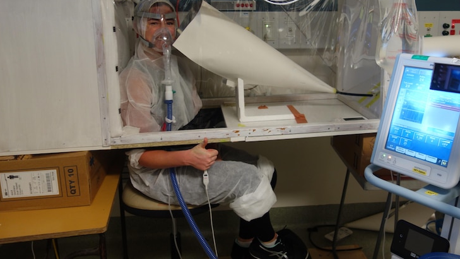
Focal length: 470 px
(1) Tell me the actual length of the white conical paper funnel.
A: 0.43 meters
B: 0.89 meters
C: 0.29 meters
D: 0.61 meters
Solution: D
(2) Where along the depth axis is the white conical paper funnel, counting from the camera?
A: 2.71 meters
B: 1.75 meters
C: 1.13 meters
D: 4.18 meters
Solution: B
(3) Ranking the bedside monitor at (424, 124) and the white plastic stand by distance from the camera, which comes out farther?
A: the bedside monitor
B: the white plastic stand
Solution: B
